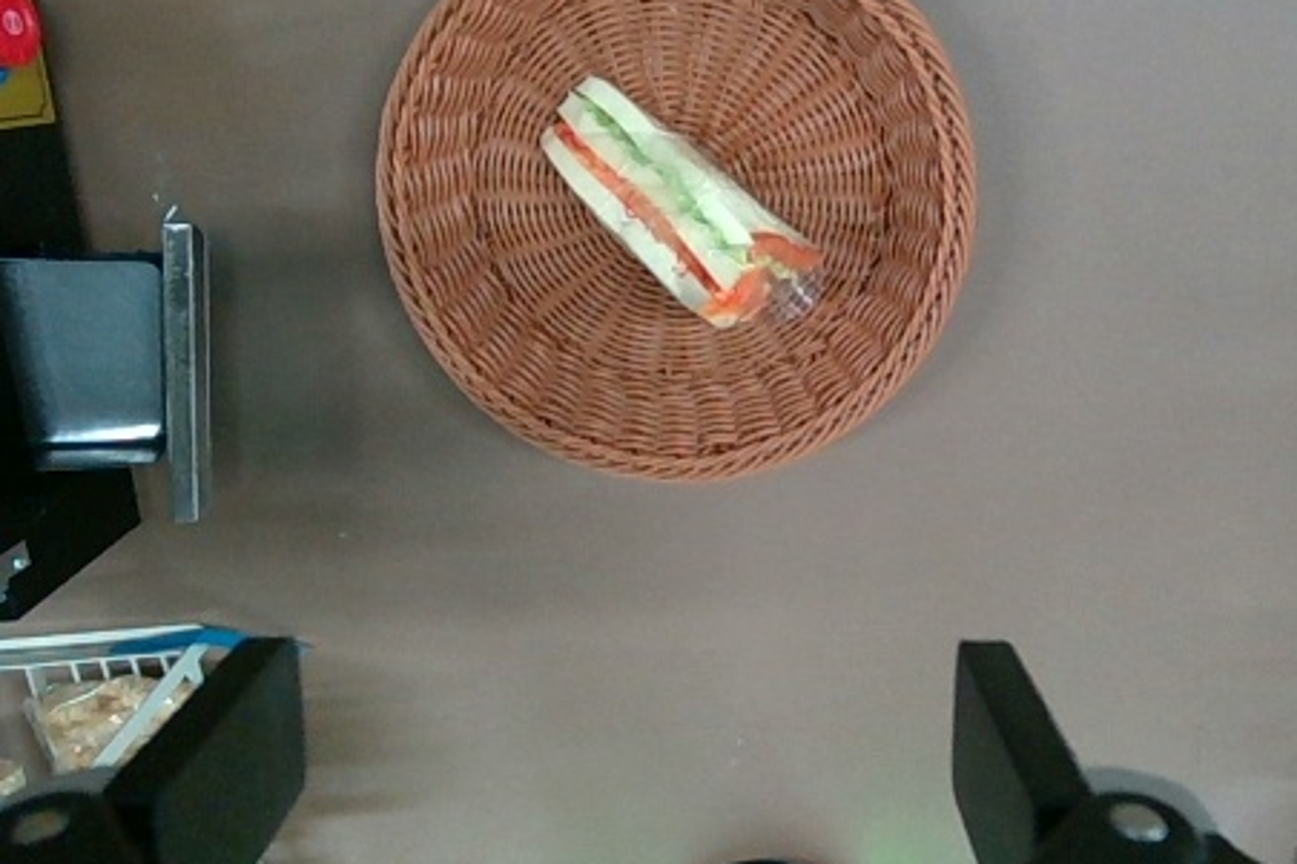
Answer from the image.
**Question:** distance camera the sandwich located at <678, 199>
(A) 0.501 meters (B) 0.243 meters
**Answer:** A

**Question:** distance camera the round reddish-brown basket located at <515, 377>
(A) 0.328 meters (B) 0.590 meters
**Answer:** B

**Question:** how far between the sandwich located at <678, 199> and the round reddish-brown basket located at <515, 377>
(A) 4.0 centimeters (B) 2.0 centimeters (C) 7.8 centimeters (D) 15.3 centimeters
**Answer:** D

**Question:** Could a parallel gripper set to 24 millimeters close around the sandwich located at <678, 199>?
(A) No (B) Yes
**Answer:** A

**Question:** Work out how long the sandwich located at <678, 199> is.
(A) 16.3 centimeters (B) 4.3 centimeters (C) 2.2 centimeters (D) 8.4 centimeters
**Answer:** A

